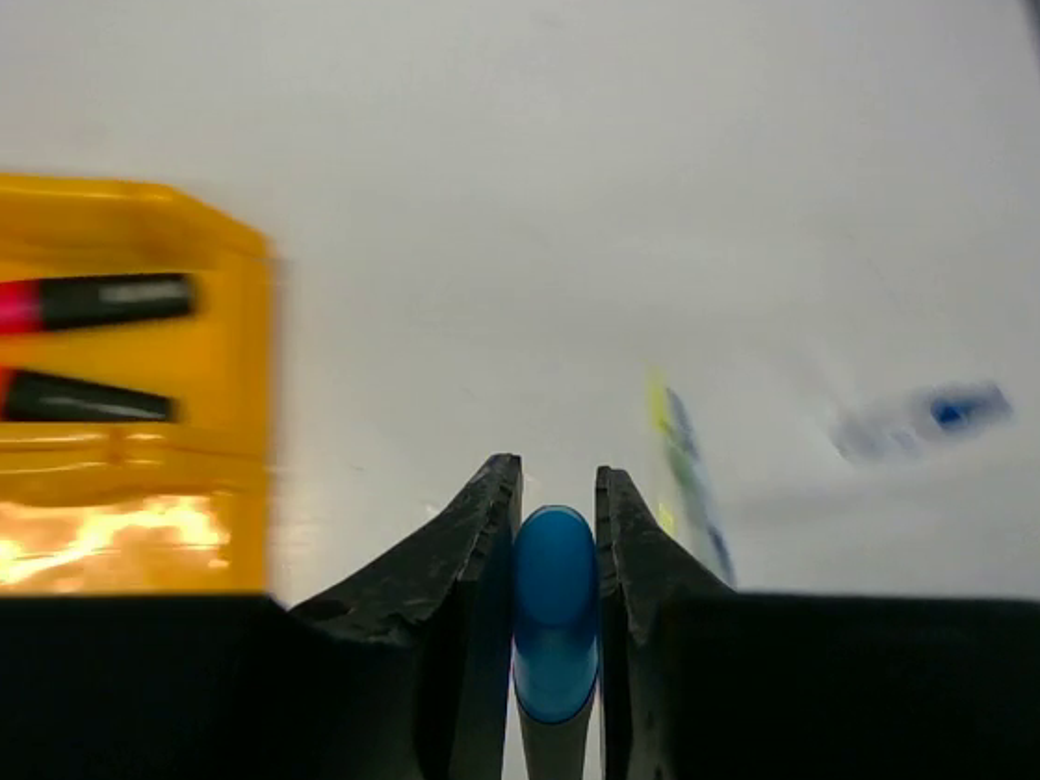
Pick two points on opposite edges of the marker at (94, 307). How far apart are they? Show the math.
Actual size ≈ 2.4 cm
Edge pixels: (93, 277), (96, 325)
Size in pixels = √((96 - 93)² + (325 - 277)²) = 48 px
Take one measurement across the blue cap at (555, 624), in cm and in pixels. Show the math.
Actual size ≈ 3.9 cm
Edge pixels: (555, 507), (555, 721)
Size in pixels = 721 - 507 = 214 px
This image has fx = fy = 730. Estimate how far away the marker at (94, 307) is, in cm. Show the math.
Distance from the camera = focal length · actual size / size in pixels = 730 · 2.4 / 48 = 36.5 cm
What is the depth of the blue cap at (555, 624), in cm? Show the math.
Distance from the camera = focal length · actual size / size in pixels = 730 · 3.9 / 214 = 13.3 cm
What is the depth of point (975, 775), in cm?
2.9
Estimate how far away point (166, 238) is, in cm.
35.8
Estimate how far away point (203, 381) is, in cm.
38.6
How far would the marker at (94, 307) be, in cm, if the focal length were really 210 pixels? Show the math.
Distance from the camera = focal length · actual size / size in pixels = 210 · 2.4 / 48 = 10.5 cm
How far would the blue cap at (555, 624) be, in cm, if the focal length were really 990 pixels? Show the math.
Distance from the camera = focal length · actual size / size in pixels = 990 · 3.9 / 214 = 18.0 cm
